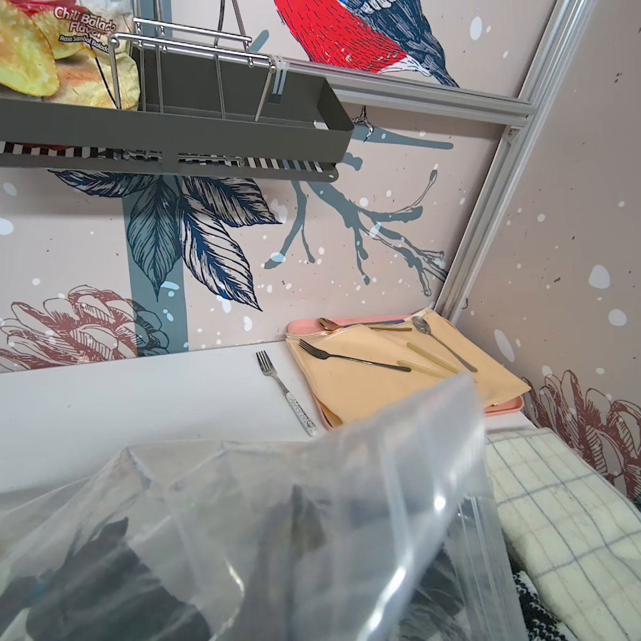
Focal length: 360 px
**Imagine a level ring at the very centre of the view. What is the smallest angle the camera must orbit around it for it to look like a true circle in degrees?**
57 degrees.

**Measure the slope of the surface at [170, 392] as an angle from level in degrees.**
0 degrees.

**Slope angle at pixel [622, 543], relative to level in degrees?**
9 degrees.

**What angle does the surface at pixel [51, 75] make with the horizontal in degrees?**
83 degrees.

